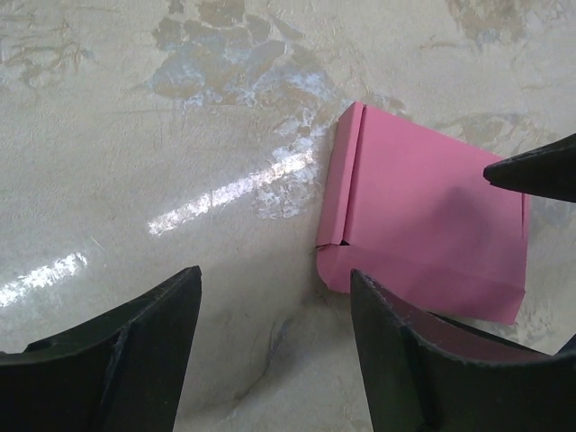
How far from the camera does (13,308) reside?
0.490ft

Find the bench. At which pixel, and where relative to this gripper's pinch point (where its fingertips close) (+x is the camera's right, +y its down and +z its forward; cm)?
(135, 135), offset (-7.2, -6.7, 2.8)

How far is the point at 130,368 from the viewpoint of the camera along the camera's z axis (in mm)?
83

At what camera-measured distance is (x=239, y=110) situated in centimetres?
19.6

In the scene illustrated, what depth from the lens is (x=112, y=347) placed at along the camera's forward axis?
74mm

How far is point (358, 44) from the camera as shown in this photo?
0.752 ft

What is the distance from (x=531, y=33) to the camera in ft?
0.94

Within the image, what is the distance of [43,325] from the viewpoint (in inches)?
5.98

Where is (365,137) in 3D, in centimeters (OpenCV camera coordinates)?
(3.9, -4.4, 18.8)

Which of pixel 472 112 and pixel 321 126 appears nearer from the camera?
pixel 321 126

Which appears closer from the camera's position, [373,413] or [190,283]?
[373,413]

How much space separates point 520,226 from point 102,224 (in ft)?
0.77

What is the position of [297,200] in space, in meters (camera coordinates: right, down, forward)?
(0.002, -0.011, 0.199)

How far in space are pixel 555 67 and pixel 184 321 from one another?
349 millimetres

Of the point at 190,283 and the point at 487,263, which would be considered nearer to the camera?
the point at 190,283

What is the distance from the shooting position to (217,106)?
19.2 centimetres

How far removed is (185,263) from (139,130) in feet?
0.23

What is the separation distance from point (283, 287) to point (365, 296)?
77 mm
